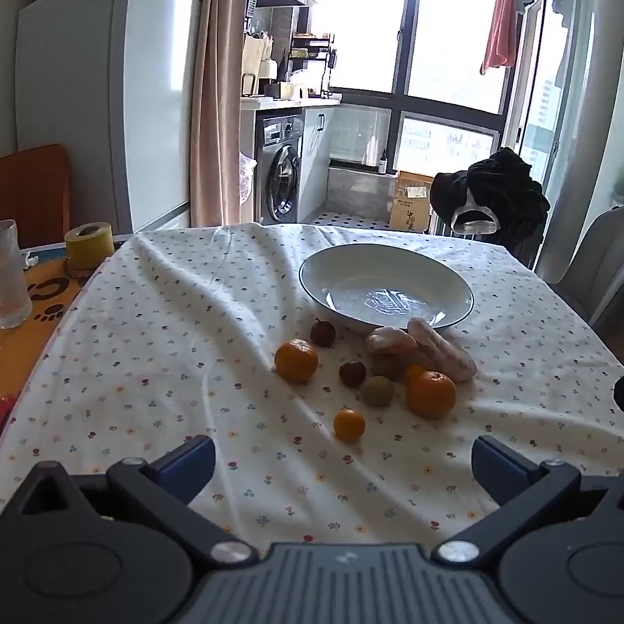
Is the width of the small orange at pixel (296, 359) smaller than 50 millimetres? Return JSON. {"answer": true}
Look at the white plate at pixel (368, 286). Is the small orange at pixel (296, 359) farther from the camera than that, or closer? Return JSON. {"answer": "closer"}
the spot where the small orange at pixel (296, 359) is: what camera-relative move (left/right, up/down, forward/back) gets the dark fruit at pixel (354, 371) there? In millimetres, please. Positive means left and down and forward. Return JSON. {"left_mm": 51, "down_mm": -11, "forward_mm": -13}
